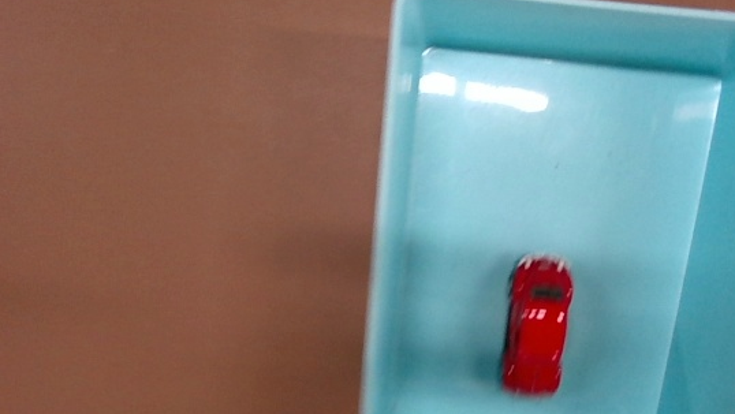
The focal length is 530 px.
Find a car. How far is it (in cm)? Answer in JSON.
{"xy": [537, 323], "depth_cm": 36.6}
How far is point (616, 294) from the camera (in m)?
0.415
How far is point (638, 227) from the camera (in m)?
0.404
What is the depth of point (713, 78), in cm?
38.0
